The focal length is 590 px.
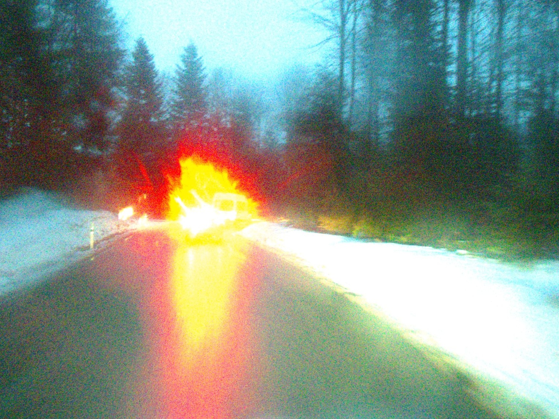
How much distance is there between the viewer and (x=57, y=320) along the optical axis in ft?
26.7

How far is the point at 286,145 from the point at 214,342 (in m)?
29.4

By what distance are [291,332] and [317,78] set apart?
28247 millimetres

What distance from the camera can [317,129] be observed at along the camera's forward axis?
109 ft

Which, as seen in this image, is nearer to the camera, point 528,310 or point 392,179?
point 528,310

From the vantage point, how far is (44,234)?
22.5m

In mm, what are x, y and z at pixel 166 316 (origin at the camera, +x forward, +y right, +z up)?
(8233, -1566, -1421)

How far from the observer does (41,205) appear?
102ft

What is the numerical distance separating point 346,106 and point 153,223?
64.1ft

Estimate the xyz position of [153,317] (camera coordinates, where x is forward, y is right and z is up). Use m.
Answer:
(8.31, -1.76, -1.43)

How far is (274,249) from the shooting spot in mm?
21764

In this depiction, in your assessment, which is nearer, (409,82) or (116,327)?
(116,327)

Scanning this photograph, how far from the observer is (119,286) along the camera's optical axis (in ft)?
37.8

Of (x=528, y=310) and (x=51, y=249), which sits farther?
(x=51, y=249)

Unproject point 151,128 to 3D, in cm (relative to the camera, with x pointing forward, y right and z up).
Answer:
(7868, -1694, 1022)

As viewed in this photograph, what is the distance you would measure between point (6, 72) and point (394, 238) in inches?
841

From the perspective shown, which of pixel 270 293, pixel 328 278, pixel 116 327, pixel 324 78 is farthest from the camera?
pixel 324 78

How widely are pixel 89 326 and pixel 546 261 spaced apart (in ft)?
32.3

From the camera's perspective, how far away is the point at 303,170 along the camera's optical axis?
33448 millimetres

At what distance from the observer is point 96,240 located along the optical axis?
77.2ft

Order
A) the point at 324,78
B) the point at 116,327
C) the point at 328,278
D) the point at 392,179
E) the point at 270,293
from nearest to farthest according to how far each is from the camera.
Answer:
the point at 116,327 → the point at 270,293 → the point at 328,278 → the point at 392,179 → the point at 324,78

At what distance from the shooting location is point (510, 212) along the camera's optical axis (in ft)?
44.2

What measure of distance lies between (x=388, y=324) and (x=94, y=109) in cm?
3404
